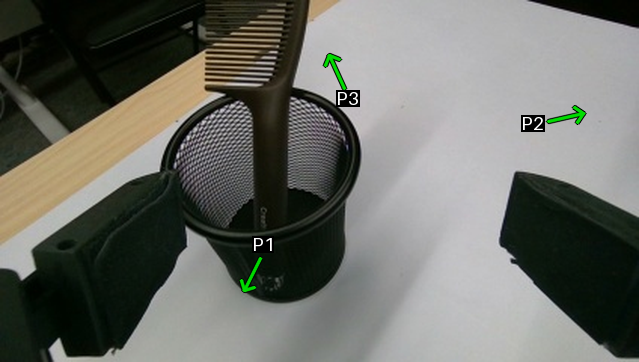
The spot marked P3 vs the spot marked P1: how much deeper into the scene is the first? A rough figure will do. 15 centimetres.
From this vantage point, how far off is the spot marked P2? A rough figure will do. 29 centimetres.
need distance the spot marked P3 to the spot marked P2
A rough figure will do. 25 centimetres.
